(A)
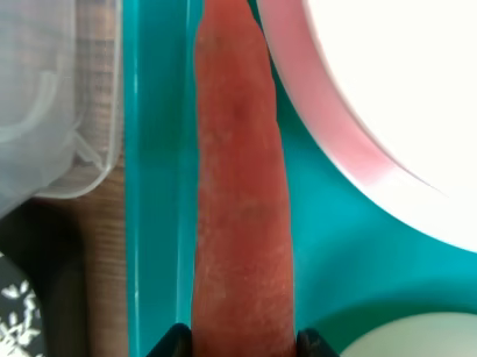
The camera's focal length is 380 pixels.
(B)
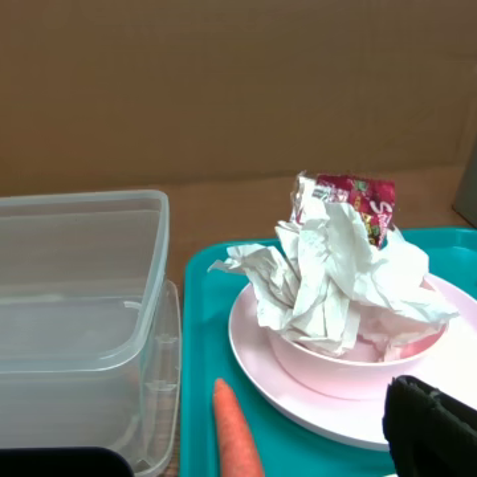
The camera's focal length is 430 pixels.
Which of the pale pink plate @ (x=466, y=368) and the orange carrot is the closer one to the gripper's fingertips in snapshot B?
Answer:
the orange carrot
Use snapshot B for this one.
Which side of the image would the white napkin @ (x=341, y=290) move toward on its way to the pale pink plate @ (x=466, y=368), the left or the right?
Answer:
right
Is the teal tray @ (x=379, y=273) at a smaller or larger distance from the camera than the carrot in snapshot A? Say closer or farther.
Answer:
farther
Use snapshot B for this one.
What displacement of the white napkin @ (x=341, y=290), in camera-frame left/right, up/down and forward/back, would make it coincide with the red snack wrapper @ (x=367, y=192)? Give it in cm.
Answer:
right by 3.4cm; up by 6.3cm; forward by 4.1cm
